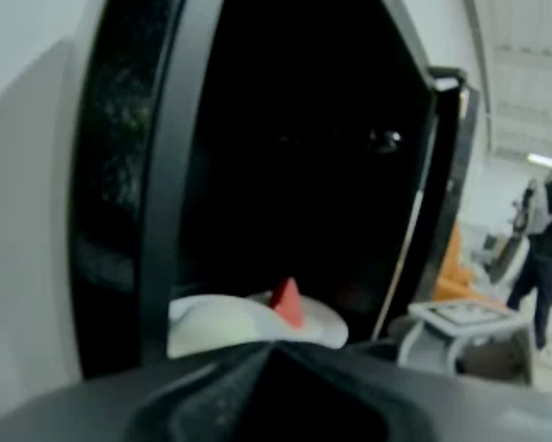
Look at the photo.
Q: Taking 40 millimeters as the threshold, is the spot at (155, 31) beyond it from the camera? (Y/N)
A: Y
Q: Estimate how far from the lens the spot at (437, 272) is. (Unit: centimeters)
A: 33.0 centimeters
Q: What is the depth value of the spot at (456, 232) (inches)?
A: 54.7 inches
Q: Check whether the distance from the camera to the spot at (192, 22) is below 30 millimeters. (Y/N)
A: N
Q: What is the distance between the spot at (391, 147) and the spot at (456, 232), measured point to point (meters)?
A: 1.448 meters
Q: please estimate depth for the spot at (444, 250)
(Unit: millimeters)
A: 324 millimeters
